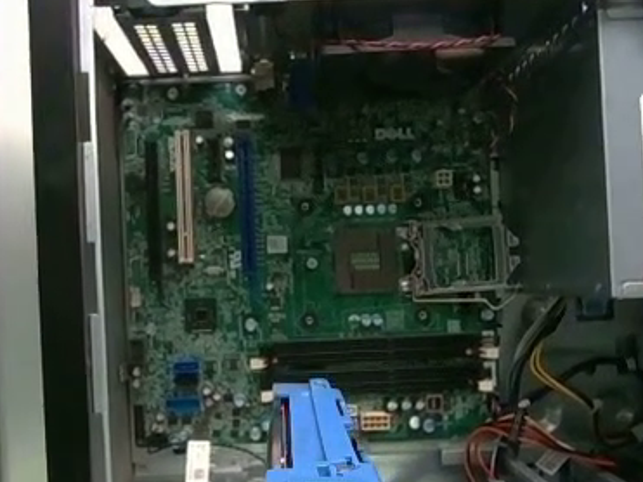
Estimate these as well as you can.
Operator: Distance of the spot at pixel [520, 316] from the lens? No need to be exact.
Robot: Approx. 0.47 metres
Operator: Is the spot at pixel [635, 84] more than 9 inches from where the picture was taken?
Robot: Yes
